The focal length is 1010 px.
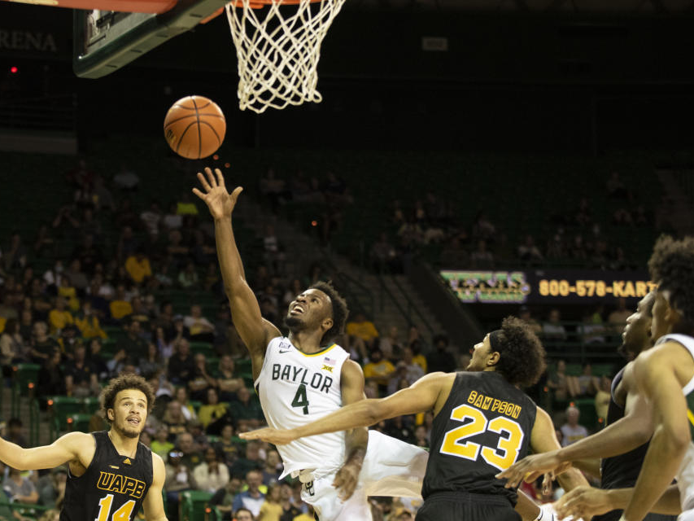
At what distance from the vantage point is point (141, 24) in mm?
6311

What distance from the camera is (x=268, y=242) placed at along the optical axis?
59.6 feet

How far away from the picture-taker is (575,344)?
16.4 meters

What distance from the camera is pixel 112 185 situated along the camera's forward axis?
62.6 feet

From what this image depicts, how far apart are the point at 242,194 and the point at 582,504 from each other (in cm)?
1698

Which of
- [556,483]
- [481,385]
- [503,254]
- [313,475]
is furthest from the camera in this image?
[503,254]

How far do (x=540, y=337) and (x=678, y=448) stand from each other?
1341cm

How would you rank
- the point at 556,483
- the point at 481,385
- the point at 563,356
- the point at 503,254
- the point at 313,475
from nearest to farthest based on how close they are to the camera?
the point at 481,385, the point at 313,475, the point at 556,483, the point at 563,356, the point at 503,254

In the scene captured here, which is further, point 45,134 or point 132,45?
point 45,134

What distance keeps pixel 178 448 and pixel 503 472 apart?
7.44 m

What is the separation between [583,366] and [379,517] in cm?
637

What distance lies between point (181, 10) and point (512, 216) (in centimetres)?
1627

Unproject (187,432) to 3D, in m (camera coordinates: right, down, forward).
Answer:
(-1.82, 1.97, 11.54)

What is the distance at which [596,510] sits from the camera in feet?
13.6

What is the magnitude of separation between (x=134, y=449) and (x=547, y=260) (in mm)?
14487

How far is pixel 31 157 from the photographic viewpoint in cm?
1937

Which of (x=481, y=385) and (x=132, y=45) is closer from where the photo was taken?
(x=481, y=385)

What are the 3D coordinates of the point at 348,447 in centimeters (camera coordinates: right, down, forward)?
(1, 106, 574)

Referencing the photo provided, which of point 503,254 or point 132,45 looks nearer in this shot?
point 132,45

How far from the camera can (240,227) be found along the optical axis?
63.1 feet

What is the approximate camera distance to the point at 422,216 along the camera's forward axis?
20361 millimetres

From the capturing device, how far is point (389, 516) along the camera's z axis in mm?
10704

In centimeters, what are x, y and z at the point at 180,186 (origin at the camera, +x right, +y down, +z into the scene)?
(-330, -147, 1996)
